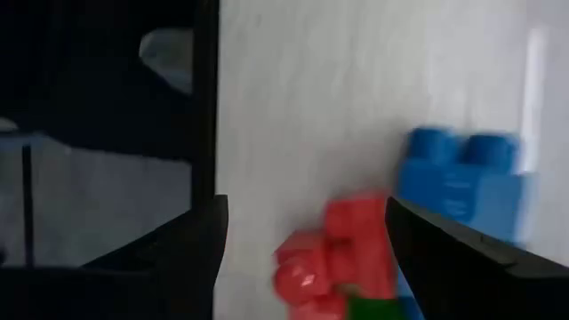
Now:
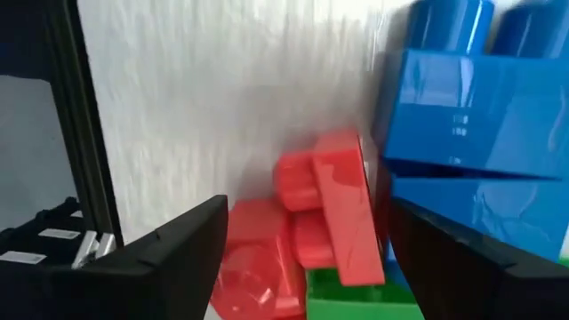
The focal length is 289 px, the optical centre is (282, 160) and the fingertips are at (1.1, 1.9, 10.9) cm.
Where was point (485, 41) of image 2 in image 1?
[456, 155]
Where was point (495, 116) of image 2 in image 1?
[471, 196]
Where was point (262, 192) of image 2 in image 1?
[313, 225]
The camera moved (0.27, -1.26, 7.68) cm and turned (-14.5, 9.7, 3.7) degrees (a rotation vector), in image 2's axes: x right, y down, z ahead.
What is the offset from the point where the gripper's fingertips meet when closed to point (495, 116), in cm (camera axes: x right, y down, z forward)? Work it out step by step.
Same point in image 1: (471, 196)
Lens distortion: small
Without the rotation = (471, 196) rotated by (14.5, -9.7, -3.7) degrees = (408, 113)
Shift in x = 408 - 495 = -87 px
Pixels from centre = 408 - 282 = 126 px
Depth = (focal length × move right - pixels from centre × move ahead) / shift = (289 × 0.27 - 126 × 7.68) / (-87) = (78.03 - 967.68) / (-87) = -889.65 / (-87) = 10.2 cm
Right of the camera = (x - centre x) × depth / focal length = (495 - 282) × 10.2 / 289 = 7.5 cm
Down from the camera = (y - centre y) × depth / focal length = (116 - 160) × 10.2 / 289 = -1.6 cm
From the fingertips = (right, down, depth) - fingertips = (7.5, -1.6, 10.2) - (1.1, 1.9, 10.9) = (6.4, -3.5, -0.7) cm
Between the fingers? no
